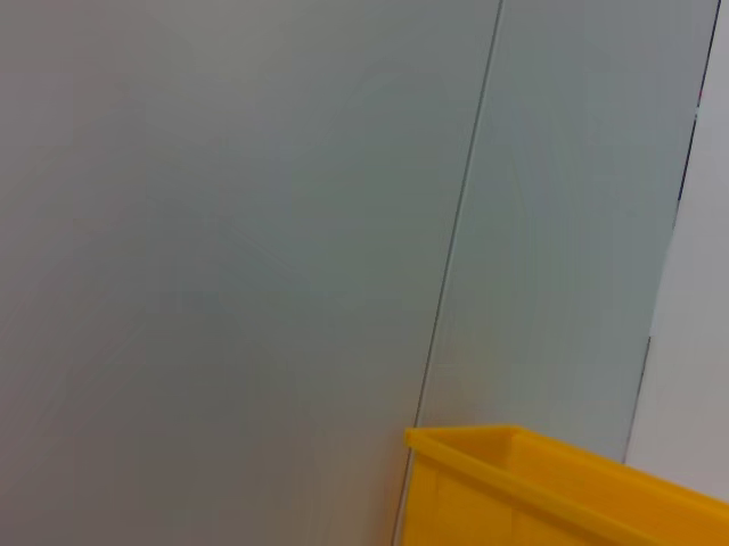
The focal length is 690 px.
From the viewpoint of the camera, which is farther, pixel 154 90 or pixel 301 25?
pixel 301 25

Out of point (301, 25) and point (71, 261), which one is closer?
point (71, 261)

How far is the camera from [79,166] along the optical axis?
0.325 metres

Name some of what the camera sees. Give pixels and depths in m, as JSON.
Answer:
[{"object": "yellow trash can", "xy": [535, 489], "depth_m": 0.416}]

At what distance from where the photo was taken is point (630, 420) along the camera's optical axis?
31.90 inches

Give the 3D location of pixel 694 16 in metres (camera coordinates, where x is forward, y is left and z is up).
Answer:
(0.757, -0.365, 0.282)

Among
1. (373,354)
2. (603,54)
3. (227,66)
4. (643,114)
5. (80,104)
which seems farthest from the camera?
(643,114)

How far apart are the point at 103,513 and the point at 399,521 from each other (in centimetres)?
24.7

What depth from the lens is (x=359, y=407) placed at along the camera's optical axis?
48.3cm

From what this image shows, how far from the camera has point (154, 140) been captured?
13.71 inches

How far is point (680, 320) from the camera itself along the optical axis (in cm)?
79.1

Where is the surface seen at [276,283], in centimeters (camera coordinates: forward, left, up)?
(41.5, 4.8, -0.4)

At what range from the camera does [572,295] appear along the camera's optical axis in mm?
667

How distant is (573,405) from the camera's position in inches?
27.73

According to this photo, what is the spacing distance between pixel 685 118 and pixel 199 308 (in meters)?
0.634

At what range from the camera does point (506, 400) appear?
2.014 ft

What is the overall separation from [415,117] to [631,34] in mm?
316

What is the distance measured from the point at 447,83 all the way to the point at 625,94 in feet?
0.888
